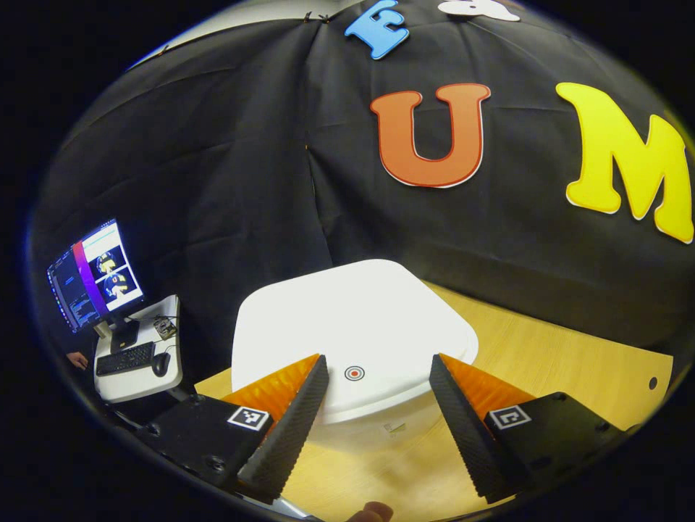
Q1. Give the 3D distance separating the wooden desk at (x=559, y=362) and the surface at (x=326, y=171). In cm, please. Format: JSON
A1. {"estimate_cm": 85.5}

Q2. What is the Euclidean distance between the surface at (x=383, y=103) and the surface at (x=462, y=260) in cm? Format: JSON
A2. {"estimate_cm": 48.7}

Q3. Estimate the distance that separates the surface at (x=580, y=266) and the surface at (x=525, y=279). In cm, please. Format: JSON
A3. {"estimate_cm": 13.3}

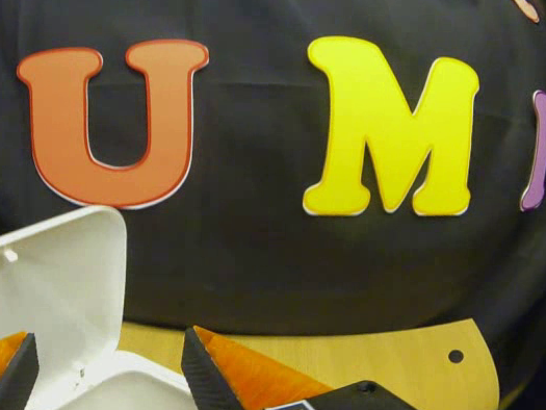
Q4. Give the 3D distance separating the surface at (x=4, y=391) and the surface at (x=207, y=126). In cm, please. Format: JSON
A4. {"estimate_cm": 44.4}

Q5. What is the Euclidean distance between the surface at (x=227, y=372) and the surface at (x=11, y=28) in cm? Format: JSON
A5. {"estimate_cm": 60.9}

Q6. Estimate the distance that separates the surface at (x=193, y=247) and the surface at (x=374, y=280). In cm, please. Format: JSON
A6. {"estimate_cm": 34.5}

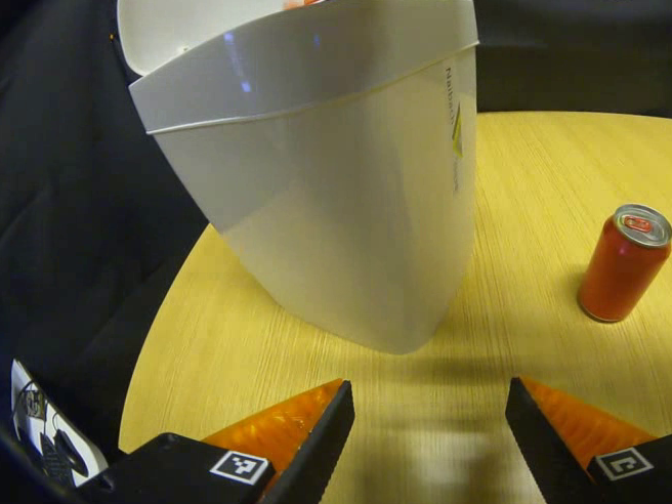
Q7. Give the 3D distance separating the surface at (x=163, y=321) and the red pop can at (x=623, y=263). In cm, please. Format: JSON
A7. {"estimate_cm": 49.0}

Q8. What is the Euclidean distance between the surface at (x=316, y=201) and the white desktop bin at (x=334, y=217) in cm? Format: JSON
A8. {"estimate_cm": 1.3}

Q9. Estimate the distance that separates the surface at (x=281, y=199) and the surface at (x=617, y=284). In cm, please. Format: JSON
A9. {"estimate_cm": 24.4}

